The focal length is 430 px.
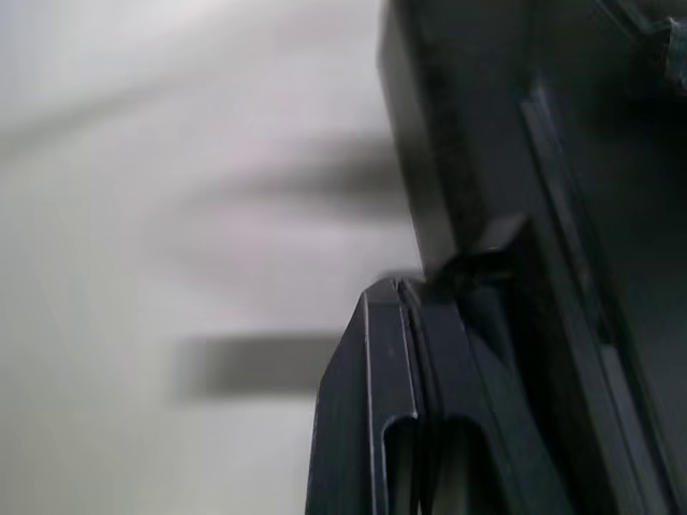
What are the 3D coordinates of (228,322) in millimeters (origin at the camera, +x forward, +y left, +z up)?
(100, 26, -16)

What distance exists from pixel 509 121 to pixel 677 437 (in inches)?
2.35

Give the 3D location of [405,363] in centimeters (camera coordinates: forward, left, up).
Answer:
(6.6, -1.0, -1.7)

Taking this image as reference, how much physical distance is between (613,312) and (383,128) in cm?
7.4

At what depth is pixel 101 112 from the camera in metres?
0.116

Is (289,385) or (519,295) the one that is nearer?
(519,295)

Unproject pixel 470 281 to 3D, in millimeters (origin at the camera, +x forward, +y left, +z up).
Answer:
(79, -25, -5)

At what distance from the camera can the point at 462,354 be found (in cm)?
6.8

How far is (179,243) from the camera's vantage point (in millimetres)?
105

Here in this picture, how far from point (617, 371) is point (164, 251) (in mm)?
97

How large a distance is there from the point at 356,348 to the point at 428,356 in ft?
0.038

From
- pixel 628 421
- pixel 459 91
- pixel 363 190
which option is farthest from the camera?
pixel 363 190

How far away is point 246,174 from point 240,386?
5.4 centimetres

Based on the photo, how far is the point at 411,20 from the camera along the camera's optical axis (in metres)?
0.093

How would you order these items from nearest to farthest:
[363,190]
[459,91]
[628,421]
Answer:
[628,421] → [459,91] → [363,190]

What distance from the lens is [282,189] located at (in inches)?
4.39

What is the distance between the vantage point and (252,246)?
10.6 cm

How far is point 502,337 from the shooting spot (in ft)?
0.241

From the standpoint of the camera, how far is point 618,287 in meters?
0.072

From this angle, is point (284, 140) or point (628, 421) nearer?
point (628, 421)

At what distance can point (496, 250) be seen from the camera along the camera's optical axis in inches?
3.02

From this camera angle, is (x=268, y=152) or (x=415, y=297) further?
(x=268, y=152)
